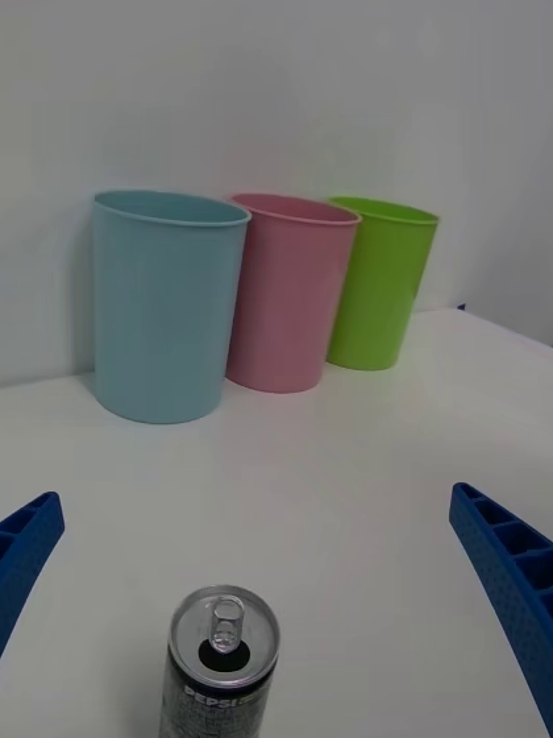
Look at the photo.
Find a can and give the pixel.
(220, 680)

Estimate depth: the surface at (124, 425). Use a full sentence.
The distance between the lens and the surface at (124, 425) is 55.6 cm.

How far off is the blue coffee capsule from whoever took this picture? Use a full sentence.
I can't find the blue coffee capsule in this picture.

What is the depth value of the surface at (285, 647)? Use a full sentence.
The z-distance from the camera to the surface at (285, 647) is 34.5 cm.

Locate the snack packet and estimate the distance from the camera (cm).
I can't see the snack packet here.

